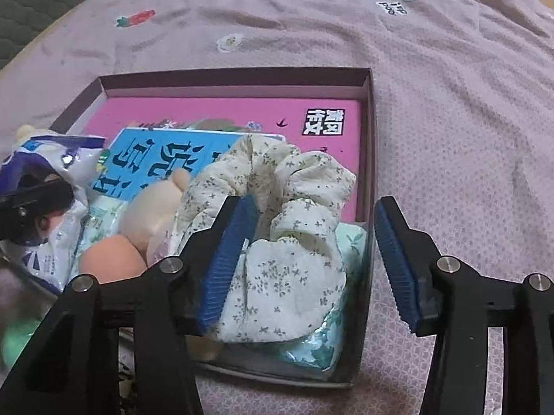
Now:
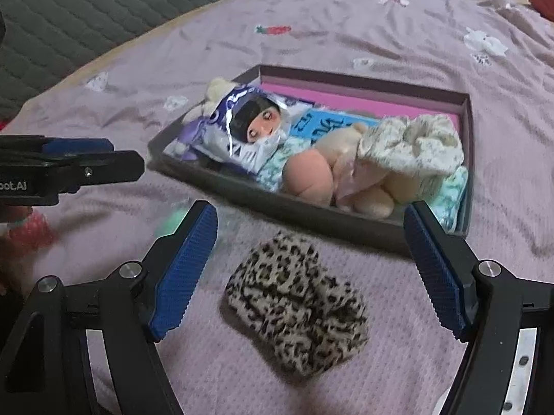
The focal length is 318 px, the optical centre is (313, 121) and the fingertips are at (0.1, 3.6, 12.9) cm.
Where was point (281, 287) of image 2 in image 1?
out of view
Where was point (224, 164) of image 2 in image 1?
[35, 278]
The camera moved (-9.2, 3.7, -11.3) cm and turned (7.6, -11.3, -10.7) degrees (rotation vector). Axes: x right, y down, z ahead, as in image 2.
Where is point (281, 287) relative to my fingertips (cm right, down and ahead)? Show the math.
Same point in image 1: out of view, so can't triangulate
Depth by eye ≈ 18.3 cm
Right of the camera ≈ -2.0 cm
Down from the camera ≈ 10.6 cm
Offset = (right, down, depth) − fingertips = (-2.0, 10.6, 18.3) − (0.1, 3.6, 12.9) = (-2.1, 7.0, 5.4) cm
Is that point where the fingertips would close? no
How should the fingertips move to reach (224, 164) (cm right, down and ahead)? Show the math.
Same point in image 1: (35, 278)
Lens distortion: too large to triangulate
Depth by eye ≈ 26.3 cm
Right of the camera ≈ -7.6 cm
Down from the camera ≈ 3.6 cm
Offset = (right, down, depth) − fingertips = (-7.6, 3.6, 26.3) − (0.1, 3.6, 12.9) = (-7.7, 0.0, 13.4) cm
Is that point where the fingertips would close? no
